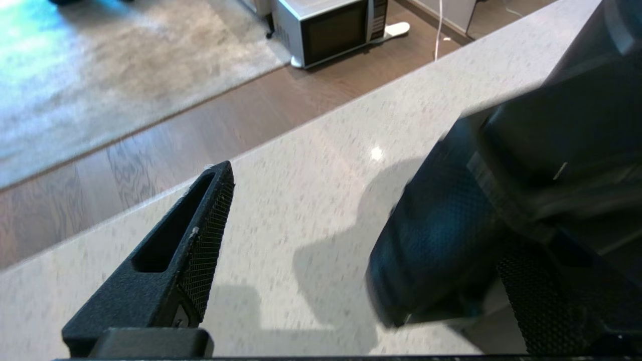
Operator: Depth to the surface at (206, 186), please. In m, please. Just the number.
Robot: 0.10
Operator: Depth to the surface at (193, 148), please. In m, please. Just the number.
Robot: 1.43
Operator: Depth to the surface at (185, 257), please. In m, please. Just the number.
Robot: 0.08
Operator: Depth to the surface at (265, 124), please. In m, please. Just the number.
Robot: 1.49
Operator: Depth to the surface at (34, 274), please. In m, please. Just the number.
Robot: 0.24
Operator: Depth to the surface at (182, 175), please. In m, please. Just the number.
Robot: 1.35
